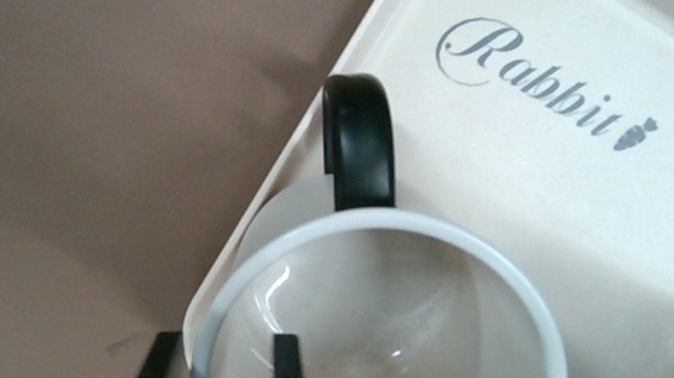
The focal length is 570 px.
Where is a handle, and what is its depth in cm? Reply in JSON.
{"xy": [355, 107], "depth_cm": 13.9}
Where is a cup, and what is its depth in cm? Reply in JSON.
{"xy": [410, 315], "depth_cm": 22.6}
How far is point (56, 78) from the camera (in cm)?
22.2
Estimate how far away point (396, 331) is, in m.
0.227
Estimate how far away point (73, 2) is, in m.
0.217
